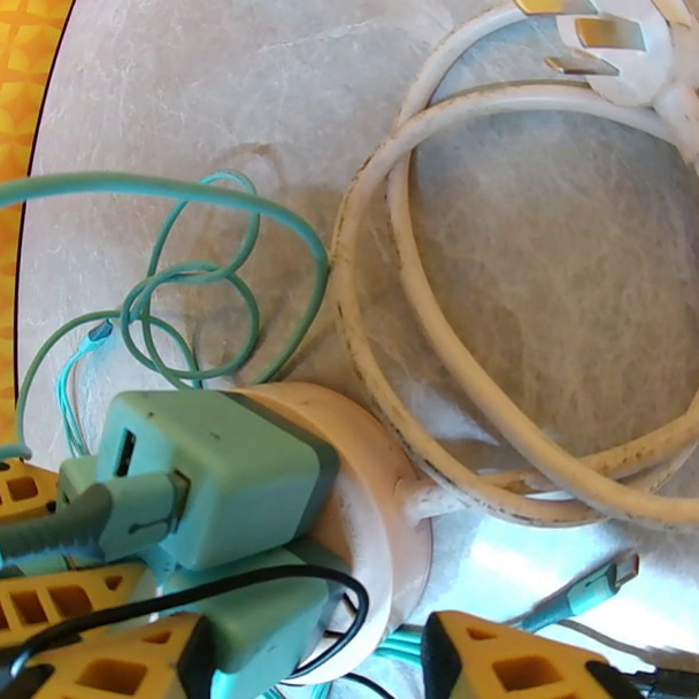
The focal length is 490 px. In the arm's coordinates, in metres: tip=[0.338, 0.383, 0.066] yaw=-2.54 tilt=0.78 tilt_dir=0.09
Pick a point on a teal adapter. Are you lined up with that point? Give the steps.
Teal adapter: pixel (268, 627)
Where the gripper would land if lowered straight down: (412, 560)
Error right in the image ~ -0.009 m
Error up in the image ~ -0.003 m
Image right, in the arm's axes = (cos(yaw), sin(yaw)) = (cos(-2.54), sin(-2.54)) = (-0.824, -0.566)
Image up, in the arm's axes = (-sin(yaw), cos(yaw)) = (0.566, -0.824)
Move = error right * image right + error up * image up = -0.009 * (-0.824, -0.566) + (-0.003) * (0.566, -0.824) = (0.006, 0.008) m
New position = tip + move = (0.338, 0.383) + (0.006, 0.008) = (0.344, 0.391) m
Distance to move = sqrt(0.006**2 + 0.008**2) = 0.010 m
Lined up (within 0.02 m)? 0.010 < 0.02, so yes
